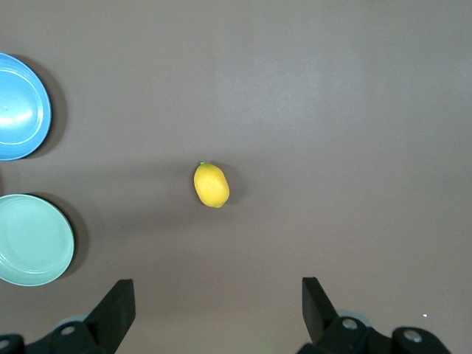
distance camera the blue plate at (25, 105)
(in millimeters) 542 millimeters
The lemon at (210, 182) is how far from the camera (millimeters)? 522 millimeters
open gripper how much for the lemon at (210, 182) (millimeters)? 58 millimeters
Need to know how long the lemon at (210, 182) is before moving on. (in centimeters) 8.9 centimeters
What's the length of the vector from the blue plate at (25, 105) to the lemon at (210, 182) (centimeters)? 38.7 centimeters
